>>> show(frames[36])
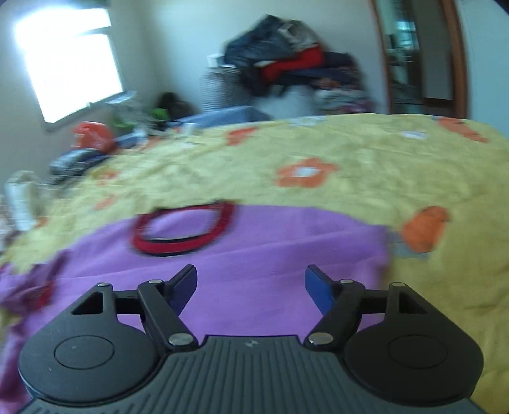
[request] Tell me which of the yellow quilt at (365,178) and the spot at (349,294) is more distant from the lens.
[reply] The yellow quilt at (365,178).
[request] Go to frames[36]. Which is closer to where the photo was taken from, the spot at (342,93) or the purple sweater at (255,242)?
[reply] The purple sweater at (255,242).
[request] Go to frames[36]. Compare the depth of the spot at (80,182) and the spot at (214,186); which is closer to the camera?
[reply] The spot at (214,186).
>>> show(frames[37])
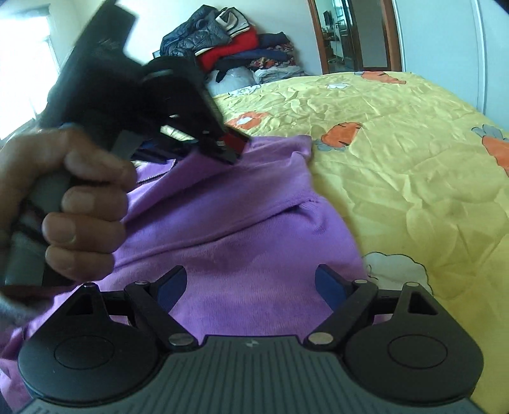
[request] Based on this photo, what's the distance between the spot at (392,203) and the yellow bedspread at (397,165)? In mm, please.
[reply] 65 mm.
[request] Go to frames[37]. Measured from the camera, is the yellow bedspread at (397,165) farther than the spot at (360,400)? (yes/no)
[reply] Yes.
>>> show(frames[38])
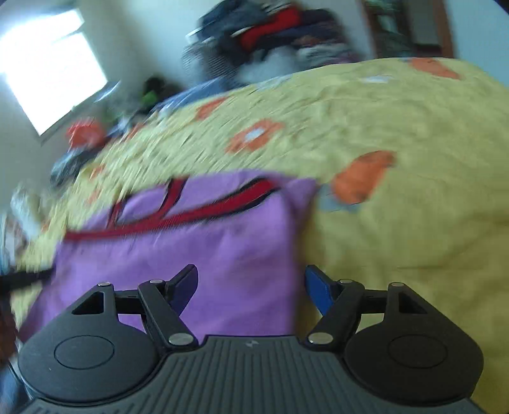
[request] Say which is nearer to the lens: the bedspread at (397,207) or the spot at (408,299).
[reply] The spot at (408,299).
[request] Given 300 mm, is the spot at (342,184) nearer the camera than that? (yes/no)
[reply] Yes.
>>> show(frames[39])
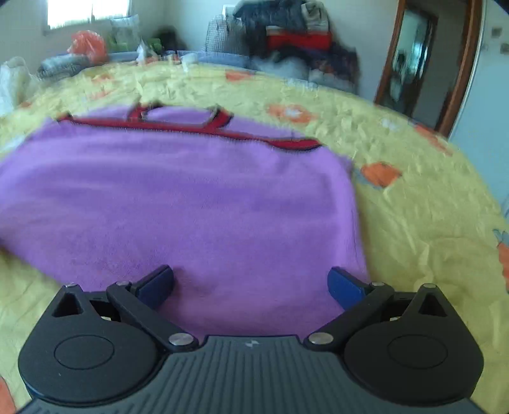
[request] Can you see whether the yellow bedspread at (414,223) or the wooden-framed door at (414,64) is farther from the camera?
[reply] The wooden-framed door.
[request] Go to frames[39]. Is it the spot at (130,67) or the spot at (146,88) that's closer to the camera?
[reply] The spot at (146,88).
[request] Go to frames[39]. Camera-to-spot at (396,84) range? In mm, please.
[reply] 2965 mm.
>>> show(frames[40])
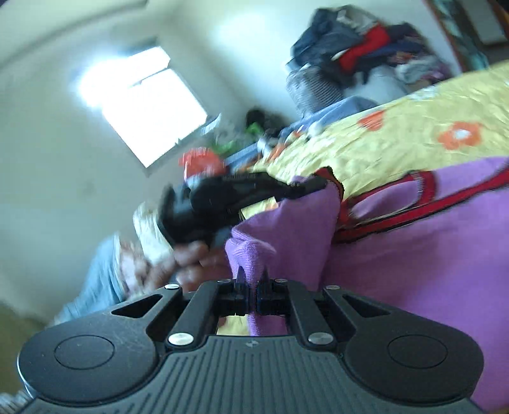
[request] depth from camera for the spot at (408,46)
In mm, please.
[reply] 1222 mm.
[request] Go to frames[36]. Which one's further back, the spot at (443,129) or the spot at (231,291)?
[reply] The spot at (443,129).
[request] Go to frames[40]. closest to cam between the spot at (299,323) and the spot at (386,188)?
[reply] The spot at (299,323).
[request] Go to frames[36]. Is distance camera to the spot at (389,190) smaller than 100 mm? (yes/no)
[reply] No.
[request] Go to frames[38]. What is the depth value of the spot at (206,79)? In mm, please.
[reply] 1734 mm.
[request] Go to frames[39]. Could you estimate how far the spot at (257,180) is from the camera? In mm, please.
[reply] 225 mm.
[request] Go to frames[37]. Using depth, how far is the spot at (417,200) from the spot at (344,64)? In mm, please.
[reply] 4206 mm.
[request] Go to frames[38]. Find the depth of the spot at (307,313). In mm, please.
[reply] 141 mm.
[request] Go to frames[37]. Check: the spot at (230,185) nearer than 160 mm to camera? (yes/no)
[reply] No.
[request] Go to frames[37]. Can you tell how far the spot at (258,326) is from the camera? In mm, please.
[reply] 131 mm.
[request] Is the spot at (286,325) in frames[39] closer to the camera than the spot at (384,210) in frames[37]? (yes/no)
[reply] Yes.
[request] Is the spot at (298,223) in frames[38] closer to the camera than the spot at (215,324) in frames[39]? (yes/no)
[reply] No.
